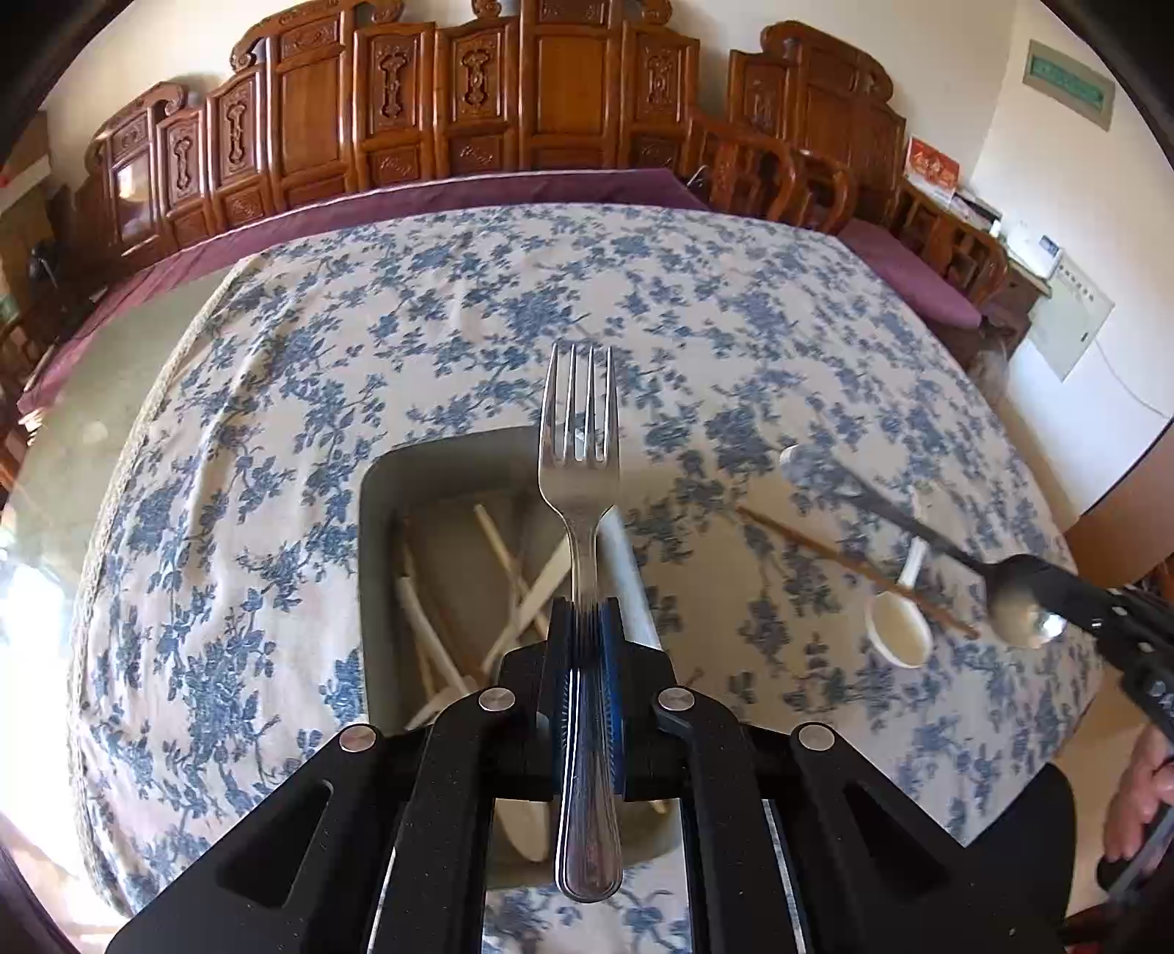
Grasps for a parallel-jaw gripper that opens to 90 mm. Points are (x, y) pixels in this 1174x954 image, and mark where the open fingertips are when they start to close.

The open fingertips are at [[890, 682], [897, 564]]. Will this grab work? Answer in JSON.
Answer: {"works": false, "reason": "finger_hits_object"}

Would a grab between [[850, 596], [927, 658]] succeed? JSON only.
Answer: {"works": true}

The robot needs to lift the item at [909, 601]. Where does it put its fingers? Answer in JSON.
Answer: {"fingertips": [[847, 624], [936, 614]]}

